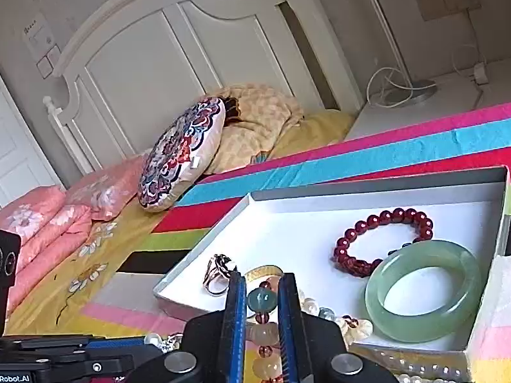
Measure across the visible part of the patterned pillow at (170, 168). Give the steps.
True size ≈ 37.7 cm
Opposite edges: (142, 207), (221, 100)
Size in pixels = √((221 - 142)² + (207 - 100)²) = 133 px
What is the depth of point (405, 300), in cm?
25.2
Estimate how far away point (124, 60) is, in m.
1.479
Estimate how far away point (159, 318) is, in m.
0.381
